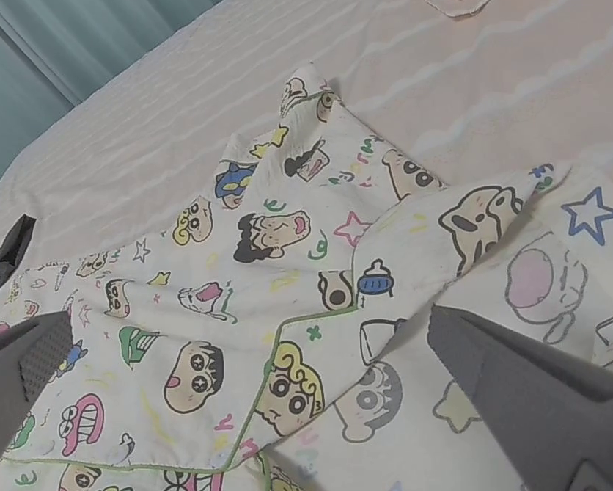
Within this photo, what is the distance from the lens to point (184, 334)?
0.254 metres

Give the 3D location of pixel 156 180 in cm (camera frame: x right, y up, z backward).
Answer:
(-18.4, 7.4, -44.0)

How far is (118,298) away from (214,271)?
0.107 m

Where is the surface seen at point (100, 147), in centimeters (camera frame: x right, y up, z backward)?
(-41.1, 18.0, -67.1)

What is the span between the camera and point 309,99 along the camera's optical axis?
321mm

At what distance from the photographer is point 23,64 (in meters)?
1.310

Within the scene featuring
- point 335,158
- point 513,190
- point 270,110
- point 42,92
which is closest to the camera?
point 513,190

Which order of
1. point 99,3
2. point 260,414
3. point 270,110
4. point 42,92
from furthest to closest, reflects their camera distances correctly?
point 42,92, point 99,3, point 270,110, point 260,414

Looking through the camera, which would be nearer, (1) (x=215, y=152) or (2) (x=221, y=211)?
(2) (x=221, y=211)

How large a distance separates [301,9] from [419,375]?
1.852 ft

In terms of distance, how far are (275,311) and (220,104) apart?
0.352m

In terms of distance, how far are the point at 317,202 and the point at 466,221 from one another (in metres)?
0.106

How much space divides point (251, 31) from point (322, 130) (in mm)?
438

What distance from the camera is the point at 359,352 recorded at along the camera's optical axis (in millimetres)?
194

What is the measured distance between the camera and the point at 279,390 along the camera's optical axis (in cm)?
20.4

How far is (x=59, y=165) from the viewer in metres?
0.785

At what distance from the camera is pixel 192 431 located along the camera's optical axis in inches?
8.38

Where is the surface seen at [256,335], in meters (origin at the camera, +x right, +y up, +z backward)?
(-0.028, -0.053, -0.227)

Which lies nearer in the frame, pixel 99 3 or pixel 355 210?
pixel 355 210

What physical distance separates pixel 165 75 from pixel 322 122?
61.6 centimetres

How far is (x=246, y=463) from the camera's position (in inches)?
7.50

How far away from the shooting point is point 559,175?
15.9cm

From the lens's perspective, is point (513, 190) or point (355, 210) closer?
point (513, 190)
